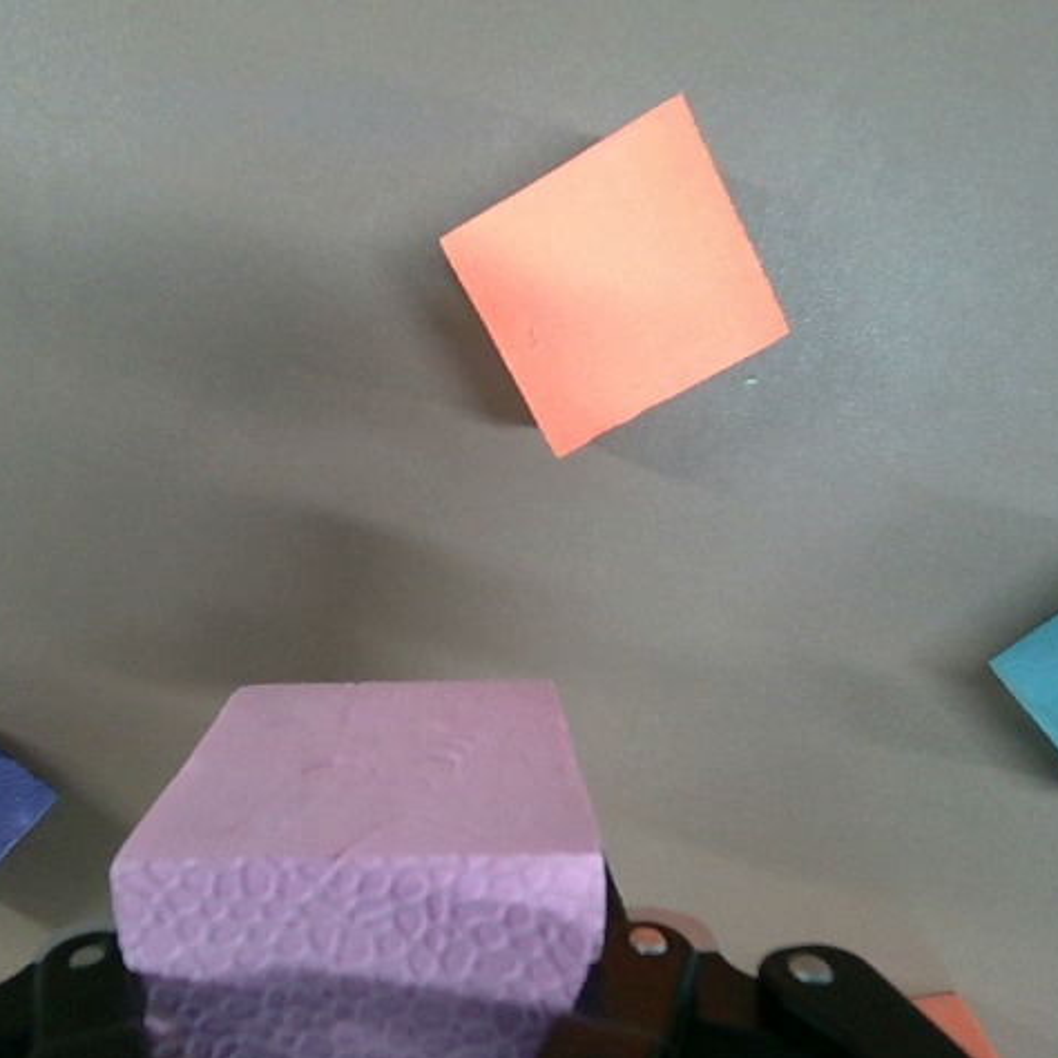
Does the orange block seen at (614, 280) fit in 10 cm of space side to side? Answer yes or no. yes
